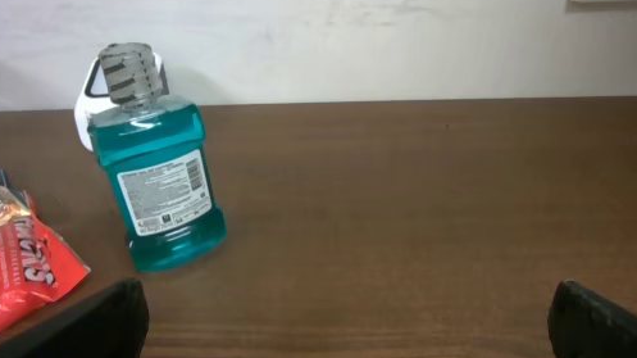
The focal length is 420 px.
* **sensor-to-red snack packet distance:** 29.5 centimeters
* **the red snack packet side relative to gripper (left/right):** left
